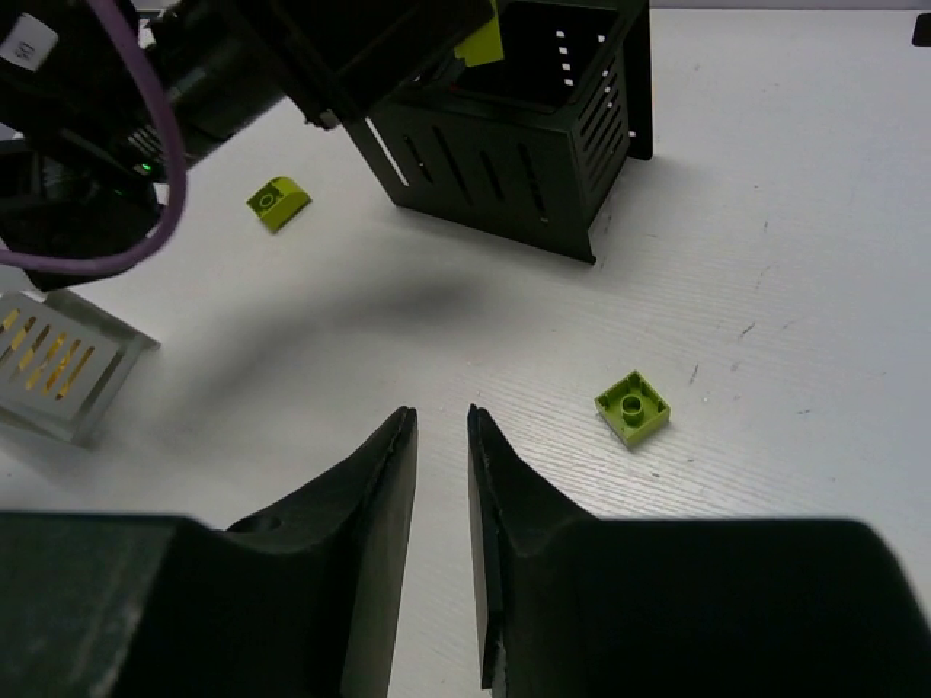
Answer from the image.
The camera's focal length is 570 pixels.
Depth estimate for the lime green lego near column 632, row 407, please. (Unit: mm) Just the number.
352

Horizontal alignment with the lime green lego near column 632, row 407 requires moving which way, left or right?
right

